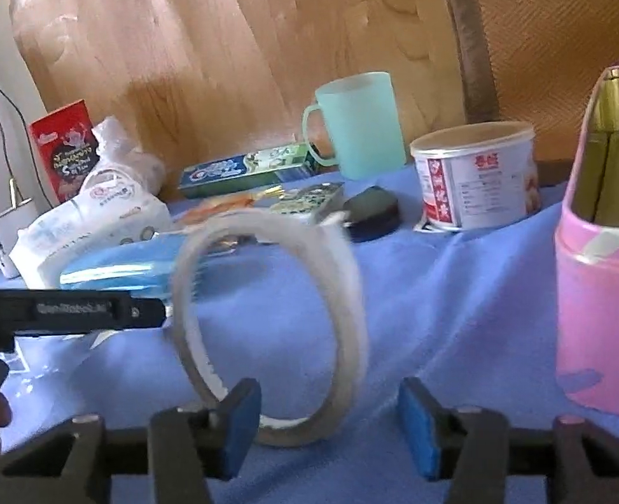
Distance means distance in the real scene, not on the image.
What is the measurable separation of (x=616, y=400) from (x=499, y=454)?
0.09 meters

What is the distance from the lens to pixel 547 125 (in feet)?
1.41

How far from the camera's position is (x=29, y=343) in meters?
0.32

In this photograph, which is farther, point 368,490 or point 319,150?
point 319,150

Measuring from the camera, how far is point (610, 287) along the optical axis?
4.37 inches

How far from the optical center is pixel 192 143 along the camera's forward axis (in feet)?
2.21

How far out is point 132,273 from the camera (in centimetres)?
31.7

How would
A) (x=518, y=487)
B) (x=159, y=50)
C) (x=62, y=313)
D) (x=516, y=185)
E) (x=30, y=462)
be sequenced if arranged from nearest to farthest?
(x=30, y=462) < (x=518, y=487) < (x=62, y=313) < (x=516, y=185) < (x=159, y=50)

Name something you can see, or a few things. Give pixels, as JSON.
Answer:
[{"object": "white tape ring", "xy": [271, 324]}]

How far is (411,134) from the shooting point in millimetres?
533

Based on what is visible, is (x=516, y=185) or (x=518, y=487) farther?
(x=516, y=185)

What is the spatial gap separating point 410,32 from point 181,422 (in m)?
0.51

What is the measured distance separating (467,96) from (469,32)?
0.229 feet

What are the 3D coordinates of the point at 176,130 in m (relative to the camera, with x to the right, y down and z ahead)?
(-0.199, -0.181, 0.673)

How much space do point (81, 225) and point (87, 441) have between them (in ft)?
1.26

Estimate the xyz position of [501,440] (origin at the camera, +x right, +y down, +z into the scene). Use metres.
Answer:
(0.035, 0.034, 0.076)

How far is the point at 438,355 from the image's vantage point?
180 millimetres

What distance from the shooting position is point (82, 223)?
413mm
